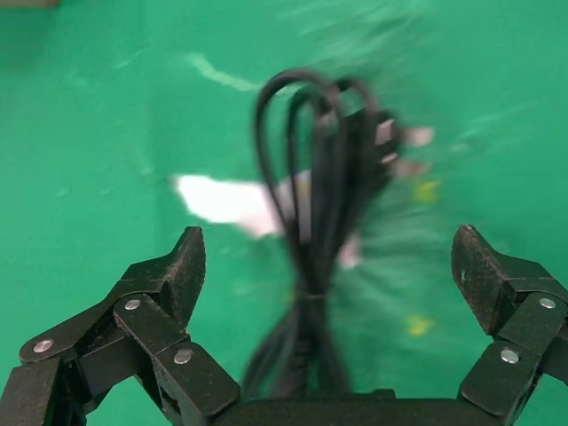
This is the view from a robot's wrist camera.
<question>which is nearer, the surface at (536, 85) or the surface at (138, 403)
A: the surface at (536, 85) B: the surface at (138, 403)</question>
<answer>A</answer>
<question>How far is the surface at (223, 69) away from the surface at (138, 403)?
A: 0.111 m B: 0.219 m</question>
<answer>B</answer>
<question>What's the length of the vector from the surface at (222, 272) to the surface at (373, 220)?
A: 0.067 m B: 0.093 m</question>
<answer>B</answer>
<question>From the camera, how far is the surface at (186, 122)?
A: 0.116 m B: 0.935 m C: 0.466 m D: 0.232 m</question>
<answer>D</answer>
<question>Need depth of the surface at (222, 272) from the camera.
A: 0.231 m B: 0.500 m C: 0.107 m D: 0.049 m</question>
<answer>A</answer>
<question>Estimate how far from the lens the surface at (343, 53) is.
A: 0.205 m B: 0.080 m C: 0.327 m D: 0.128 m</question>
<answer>A</answer>
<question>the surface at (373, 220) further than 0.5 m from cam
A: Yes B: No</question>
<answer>B</answer>
